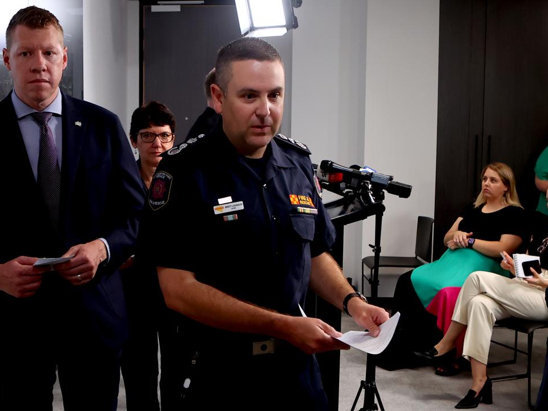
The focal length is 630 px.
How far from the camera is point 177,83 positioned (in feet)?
18.6

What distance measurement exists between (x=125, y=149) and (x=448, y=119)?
3.83 metres

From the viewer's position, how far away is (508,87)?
5.17 m

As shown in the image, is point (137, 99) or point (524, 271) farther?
point (137, 99)

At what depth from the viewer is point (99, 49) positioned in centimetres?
455

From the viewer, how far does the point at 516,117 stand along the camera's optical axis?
5.17 m

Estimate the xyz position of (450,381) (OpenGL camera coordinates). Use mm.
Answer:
(1028, -1025, -3599)

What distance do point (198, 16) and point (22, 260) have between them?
427 centimetres

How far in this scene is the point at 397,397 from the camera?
3346 millimetres

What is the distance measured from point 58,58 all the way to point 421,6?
13.2 ft

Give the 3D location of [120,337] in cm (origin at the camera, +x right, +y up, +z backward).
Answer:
(-48, -41, -198)

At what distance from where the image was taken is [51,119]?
191cm

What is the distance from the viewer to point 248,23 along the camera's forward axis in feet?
12.5

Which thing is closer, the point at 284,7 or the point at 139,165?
the point at 139,165

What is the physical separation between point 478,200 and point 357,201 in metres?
2.33

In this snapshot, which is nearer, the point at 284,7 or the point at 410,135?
the point at 284,7

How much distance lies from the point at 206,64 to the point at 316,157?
4.23ft

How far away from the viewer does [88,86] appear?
4.17m

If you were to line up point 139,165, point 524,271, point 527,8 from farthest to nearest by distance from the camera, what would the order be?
point 527,8, point 524,271, point 139,165

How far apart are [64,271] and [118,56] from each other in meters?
3.80

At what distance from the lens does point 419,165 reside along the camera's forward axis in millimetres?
5330

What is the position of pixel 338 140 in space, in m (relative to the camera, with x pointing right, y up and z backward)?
(0.58, 0.58, -5.61)

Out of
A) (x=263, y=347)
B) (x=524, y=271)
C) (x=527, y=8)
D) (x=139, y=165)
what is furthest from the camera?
(x=527, y=8)
